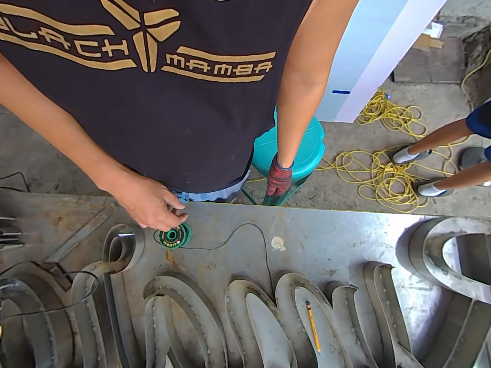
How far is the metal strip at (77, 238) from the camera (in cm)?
64.5
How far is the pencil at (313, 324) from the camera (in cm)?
60.2
